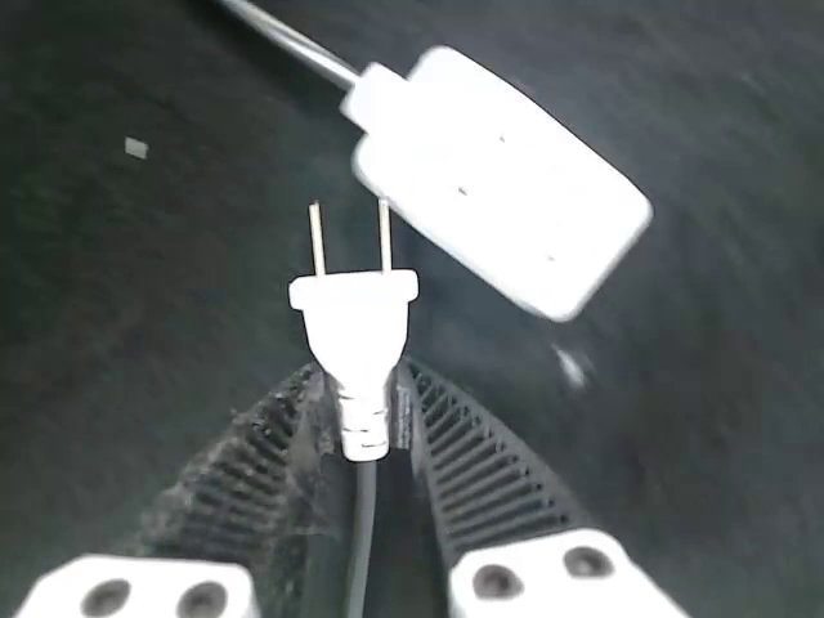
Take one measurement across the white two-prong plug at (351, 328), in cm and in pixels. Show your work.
Actual span ~ 2.0 cm
Opposite edges: (304, 320), (406, 339)
Span in the image = sqrt((406 - 304)**2 + (339 - 320)**2) = 104 px
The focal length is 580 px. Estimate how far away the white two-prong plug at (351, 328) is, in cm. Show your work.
Distance = focal length * actual span / span in the image = 580 * 2.0 / 104 = 11.2 cm
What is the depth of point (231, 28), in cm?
11.2
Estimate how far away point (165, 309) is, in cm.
12.1
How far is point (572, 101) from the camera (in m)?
0.12
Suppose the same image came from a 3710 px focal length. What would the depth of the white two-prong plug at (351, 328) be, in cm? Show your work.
Distance = focal length * actual span / span in the image = 3710 * 2.0 / 104 = 71.3 cm
